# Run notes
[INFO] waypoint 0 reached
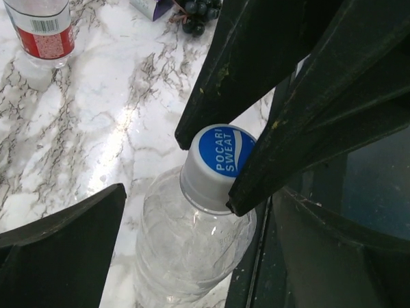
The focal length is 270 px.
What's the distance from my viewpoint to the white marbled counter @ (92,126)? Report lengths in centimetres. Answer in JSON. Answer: {"value_cm": 34.3}
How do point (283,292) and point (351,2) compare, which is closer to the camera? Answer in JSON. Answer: {"value": "point (351,2)"}
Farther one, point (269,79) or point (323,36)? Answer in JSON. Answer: {"value": "point (269,79)"}
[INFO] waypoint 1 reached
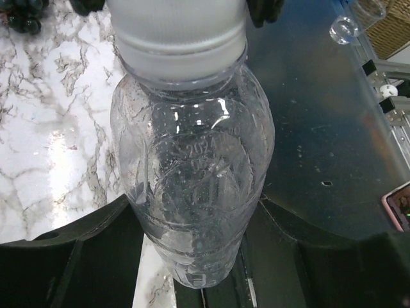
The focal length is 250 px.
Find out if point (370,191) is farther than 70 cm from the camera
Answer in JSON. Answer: {"value": false}
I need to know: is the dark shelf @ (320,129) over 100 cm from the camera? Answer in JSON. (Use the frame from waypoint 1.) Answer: {"value": false}
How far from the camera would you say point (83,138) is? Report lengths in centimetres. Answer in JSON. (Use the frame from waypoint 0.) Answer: {"value_cm": 33.5}
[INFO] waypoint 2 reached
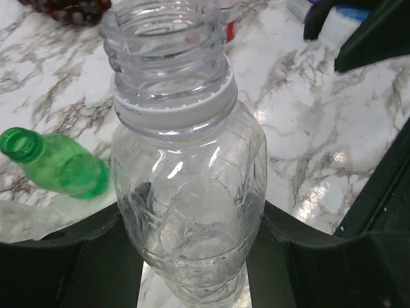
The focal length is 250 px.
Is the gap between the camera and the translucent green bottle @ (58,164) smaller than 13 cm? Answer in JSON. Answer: {"value": false}
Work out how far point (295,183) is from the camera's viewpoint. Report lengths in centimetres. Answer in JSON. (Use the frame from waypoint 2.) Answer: {"value_cm": 35.9}
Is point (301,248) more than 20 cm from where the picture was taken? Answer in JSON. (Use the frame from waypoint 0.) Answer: {"value": false}
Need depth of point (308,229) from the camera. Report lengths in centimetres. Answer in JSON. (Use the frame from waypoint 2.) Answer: {"value_cm": 8.0}
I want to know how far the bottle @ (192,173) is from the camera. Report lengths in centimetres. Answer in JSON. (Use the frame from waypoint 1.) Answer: {"value_cm": 6.9}
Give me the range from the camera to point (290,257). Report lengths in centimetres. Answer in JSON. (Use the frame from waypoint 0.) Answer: {"value_cm": 11.6}
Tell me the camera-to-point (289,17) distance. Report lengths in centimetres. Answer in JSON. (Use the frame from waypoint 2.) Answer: {"value_cm": 45.1}
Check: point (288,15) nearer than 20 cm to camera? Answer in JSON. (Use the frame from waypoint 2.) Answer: {"value": false}
